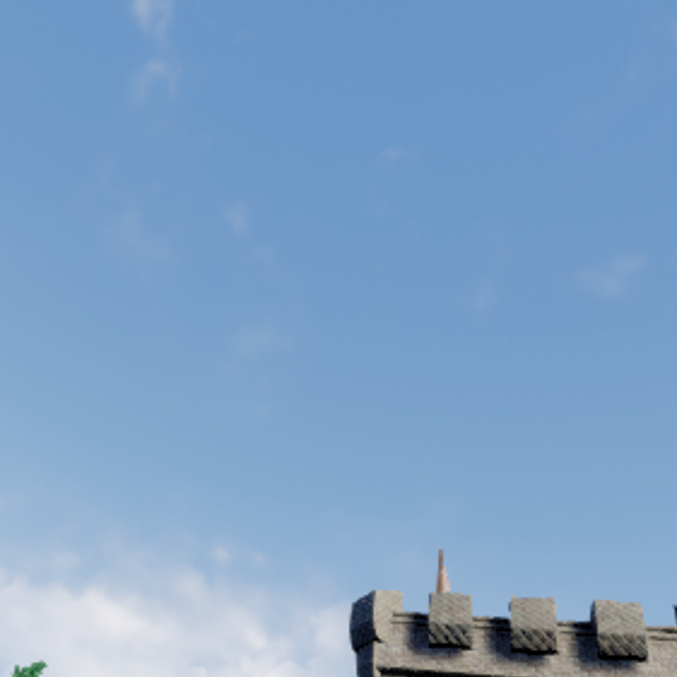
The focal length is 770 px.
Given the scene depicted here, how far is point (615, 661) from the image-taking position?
23.9 meters

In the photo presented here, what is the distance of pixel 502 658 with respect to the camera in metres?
24.3

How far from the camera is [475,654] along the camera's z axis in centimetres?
2455

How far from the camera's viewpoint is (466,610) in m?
25.3

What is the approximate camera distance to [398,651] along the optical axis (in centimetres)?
2489

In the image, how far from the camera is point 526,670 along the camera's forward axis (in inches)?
942

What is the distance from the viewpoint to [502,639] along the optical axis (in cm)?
2487

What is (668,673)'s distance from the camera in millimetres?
23458

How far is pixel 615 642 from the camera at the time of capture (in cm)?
2399
